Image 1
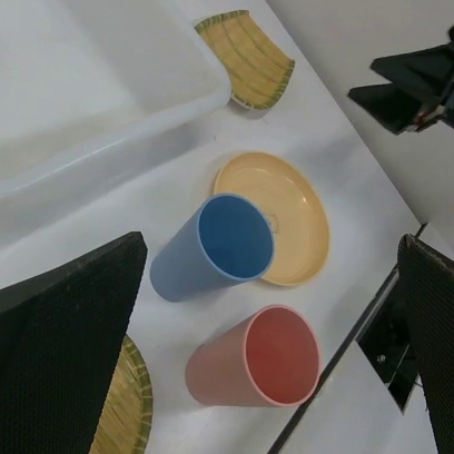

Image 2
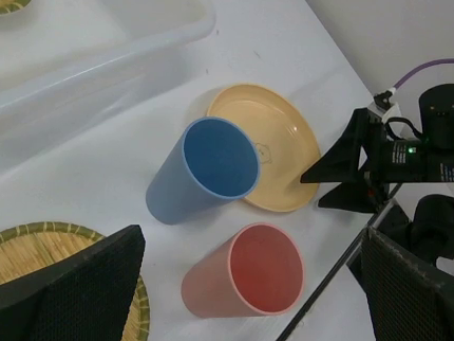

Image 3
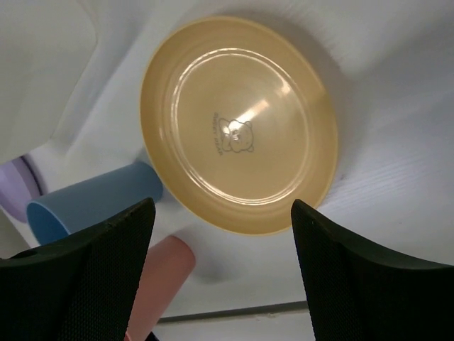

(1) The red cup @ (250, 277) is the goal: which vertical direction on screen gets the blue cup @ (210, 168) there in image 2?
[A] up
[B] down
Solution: B
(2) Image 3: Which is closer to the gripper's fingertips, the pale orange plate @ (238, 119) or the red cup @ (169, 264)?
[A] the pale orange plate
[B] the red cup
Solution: A
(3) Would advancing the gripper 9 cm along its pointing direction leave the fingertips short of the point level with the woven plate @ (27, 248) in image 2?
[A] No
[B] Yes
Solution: B
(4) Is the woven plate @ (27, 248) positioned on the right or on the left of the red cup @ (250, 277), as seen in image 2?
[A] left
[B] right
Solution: A
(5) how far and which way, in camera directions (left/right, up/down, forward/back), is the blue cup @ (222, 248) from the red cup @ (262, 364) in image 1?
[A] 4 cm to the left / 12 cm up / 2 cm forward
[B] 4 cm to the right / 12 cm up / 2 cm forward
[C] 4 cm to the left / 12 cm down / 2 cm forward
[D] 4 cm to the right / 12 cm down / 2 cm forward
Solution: A
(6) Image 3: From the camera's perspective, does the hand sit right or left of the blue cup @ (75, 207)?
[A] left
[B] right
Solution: B
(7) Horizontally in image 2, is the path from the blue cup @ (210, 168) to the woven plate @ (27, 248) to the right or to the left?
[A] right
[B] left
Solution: B
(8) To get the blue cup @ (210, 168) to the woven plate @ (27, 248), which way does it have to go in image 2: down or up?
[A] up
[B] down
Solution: B
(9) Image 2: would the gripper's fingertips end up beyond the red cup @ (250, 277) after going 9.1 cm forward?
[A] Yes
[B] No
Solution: B
